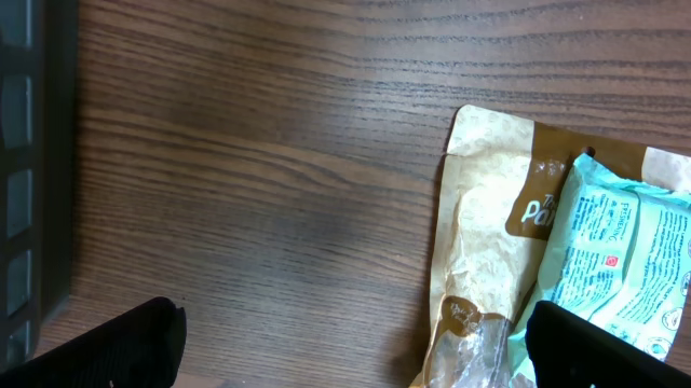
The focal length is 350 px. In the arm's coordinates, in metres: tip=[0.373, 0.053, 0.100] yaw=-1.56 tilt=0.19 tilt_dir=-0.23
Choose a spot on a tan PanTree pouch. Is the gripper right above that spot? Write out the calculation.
Tan PanTree pouch: pixel (512, 155)
Going straight down, the gripper lands at: (336, 203)
Error right in the image ≈ 0.094 m
Error up in the image ≈ 0.029 m
Image right, in the arm's axes = (cos(yaw), sin(yaw)) = (cos(-1.56), sin(-1.56)) = (0.011, -1.000)
Image up, in the arm's axes = (-sin(yaw), cos(yaw)) = (1.000, 0.011)
Move = error right × image right + error up × image up = 0.094 × (0.011, -1.000) + 0.029 × (1.000, 0.011) = (0.030, -0.094) m
New position = tip + move = (0.373, 0.053) + (0.030, -0.094) = (0.403, -0.041) m
Length of the move = √(0.030² + (-0.094)²) = 0.099 m
Lined up (within 0.02 m)? 0.099 ≥ 0.02, so no
